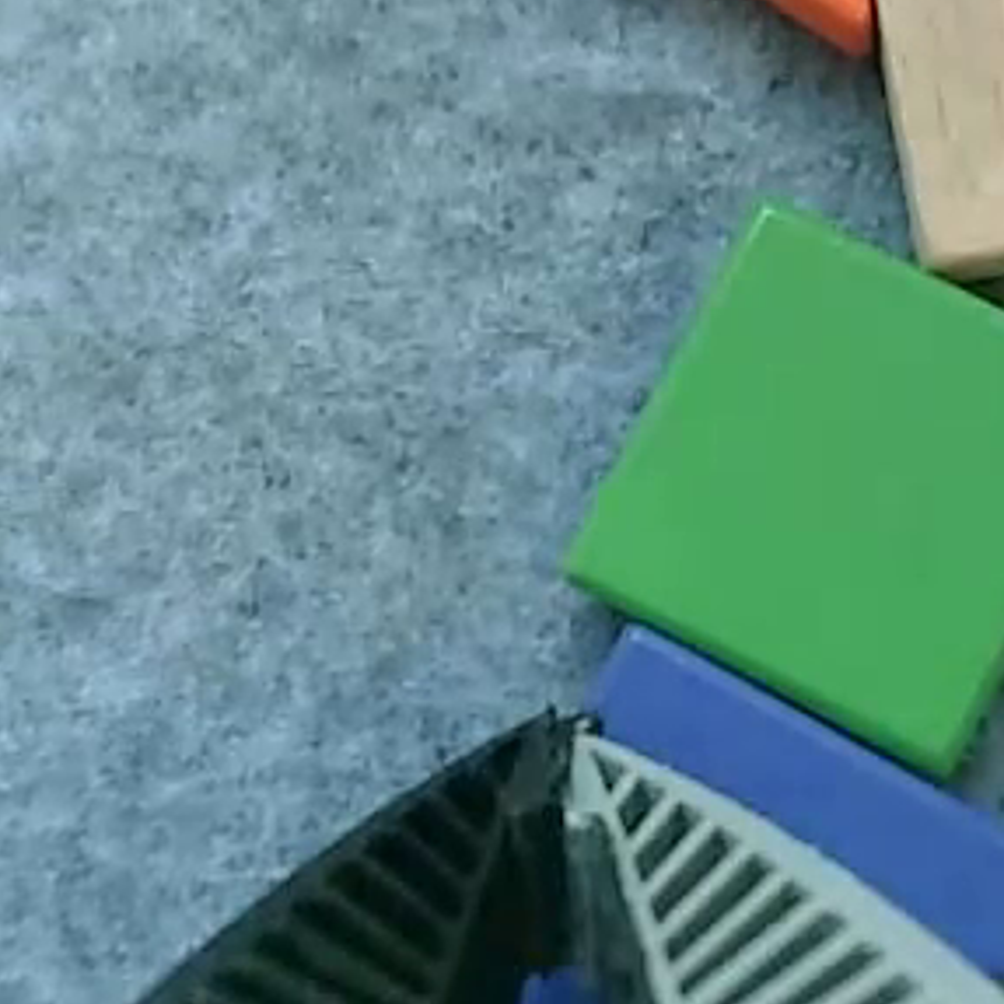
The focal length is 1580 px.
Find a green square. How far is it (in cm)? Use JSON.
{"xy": [869, 460], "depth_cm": 12.5}
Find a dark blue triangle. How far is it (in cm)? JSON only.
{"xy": [984, 883], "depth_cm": 12.1}
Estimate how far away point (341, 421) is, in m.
0.141
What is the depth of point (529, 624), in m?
0.138
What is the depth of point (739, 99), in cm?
13.8
